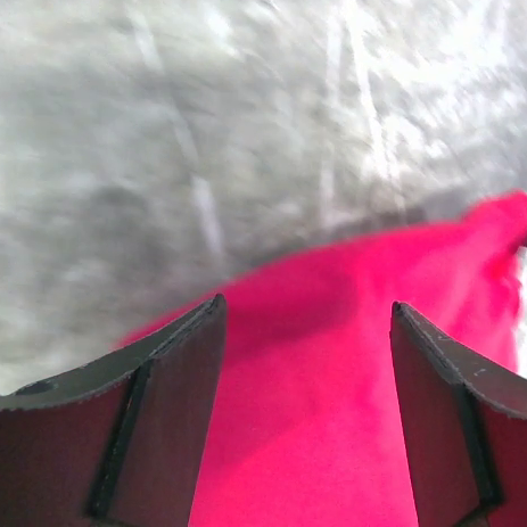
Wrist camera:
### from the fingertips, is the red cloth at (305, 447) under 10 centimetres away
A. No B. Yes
B.

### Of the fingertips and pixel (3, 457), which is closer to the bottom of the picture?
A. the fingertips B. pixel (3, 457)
B.

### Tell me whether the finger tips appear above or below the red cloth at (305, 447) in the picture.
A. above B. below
A.

